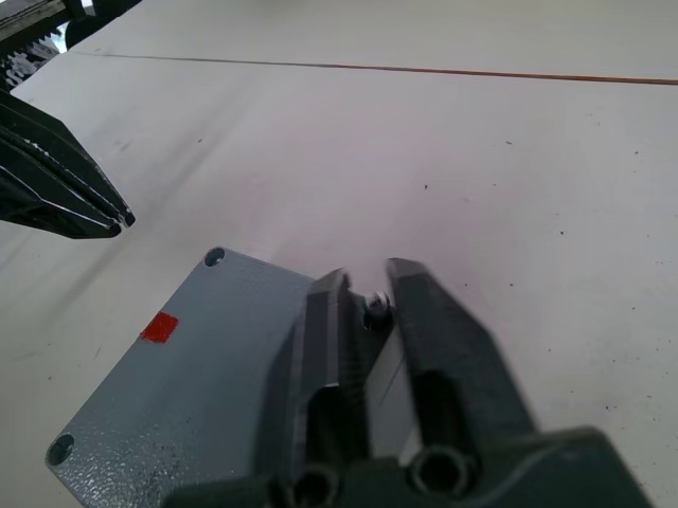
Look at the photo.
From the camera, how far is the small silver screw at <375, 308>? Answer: 9.5 cm from the camera.
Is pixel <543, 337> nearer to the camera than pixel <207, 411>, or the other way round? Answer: The closer one is pixel <207, 411>.
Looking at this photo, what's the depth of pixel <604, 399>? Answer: Pixel <604, 399> sits about 12.3 cm away.
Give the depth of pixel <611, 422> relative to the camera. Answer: Depth: 11.9 cm.
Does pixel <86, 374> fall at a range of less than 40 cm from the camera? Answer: yes
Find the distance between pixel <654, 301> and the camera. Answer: Depth: 14.0 cm.
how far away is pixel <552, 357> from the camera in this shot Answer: Estimated at 13.3 cm.
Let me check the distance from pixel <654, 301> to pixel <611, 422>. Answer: About 4.8 cm.
